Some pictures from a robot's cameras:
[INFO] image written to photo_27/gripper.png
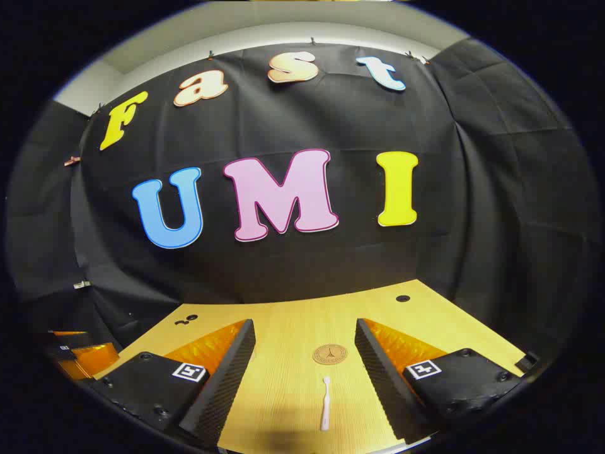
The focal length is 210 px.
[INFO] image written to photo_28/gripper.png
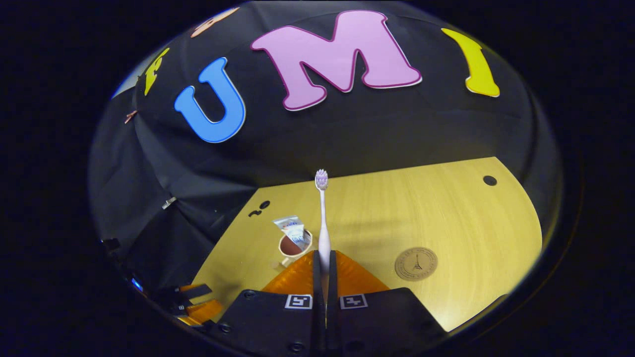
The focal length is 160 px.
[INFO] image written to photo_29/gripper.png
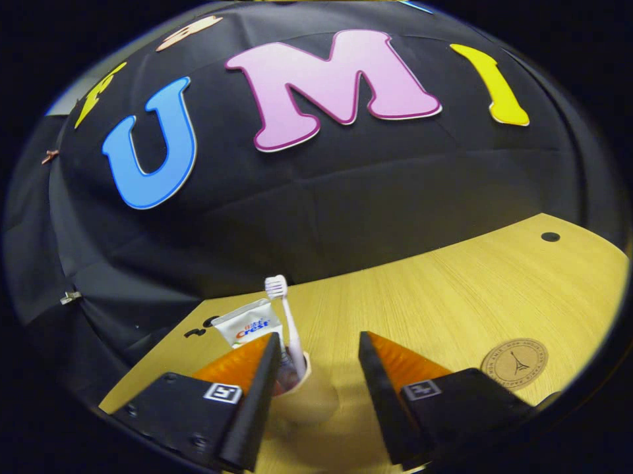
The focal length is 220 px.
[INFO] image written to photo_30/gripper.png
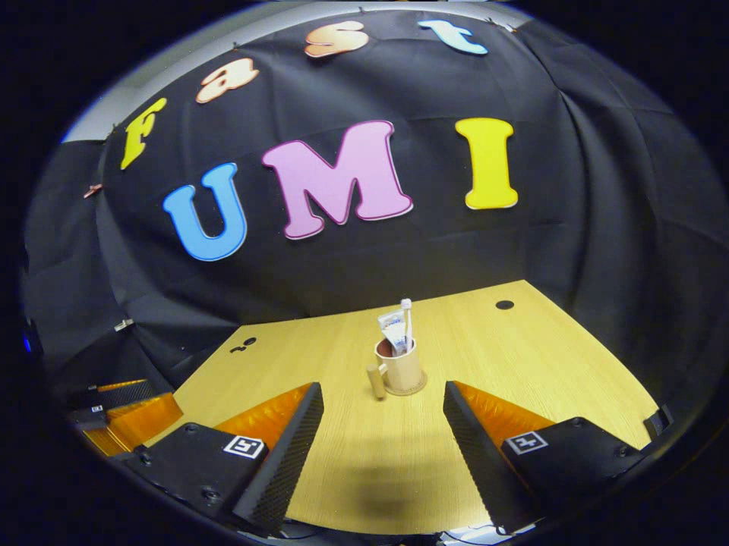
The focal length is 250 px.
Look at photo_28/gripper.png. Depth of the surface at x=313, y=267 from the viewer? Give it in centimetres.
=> 10.2
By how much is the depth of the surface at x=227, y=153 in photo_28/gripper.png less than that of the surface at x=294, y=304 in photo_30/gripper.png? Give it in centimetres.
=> 26.4
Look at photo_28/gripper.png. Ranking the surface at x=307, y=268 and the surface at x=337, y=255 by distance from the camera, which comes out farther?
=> surface at x=337, y=255
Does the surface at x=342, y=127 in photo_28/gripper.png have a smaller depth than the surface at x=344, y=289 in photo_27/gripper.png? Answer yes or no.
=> yes
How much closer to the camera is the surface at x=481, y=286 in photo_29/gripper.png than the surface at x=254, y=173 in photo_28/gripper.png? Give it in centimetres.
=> 36.8
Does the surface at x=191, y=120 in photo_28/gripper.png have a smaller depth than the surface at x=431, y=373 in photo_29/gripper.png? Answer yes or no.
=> no
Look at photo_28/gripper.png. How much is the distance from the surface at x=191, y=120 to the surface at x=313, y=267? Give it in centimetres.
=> 65.0
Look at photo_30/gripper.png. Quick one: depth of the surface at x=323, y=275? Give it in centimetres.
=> 73.7
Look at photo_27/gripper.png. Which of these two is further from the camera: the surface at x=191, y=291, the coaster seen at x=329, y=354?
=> surface at x=191, y=291
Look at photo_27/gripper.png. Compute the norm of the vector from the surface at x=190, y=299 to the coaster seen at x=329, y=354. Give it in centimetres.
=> 67.0
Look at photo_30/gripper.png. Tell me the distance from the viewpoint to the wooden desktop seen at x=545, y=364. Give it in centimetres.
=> 33.8
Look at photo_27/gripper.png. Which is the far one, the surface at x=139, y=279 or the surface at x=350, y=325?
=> surface at x=139, y=279
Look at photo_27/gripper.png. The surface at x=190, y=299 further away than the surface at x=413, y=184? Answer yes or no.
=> yes
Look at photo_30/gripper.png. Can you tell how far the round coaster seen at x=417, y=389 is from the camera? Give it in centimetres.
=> 40.6
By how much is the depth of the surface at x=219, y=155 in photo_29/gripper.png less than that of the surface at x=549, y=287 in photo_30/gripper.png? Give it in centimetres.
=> 31.3
